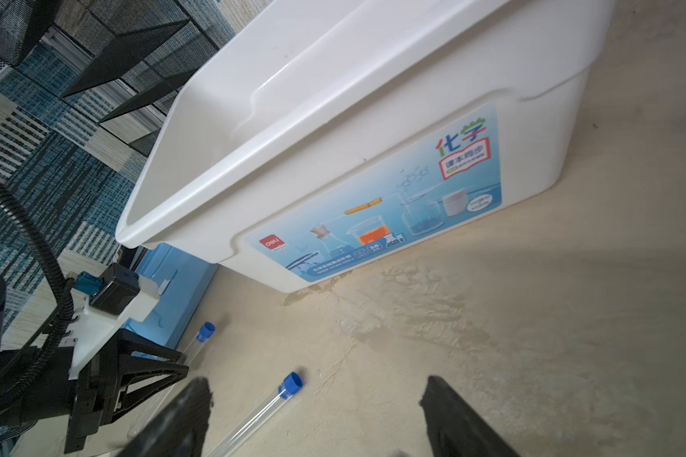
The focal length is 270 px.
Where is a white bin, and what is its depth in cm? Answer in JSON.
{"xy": [363, 110], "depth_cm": 13.5}
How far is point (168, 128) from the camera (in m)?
0.28
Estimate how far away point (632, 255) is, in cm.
17.2
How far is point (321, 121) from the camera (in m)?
0.13
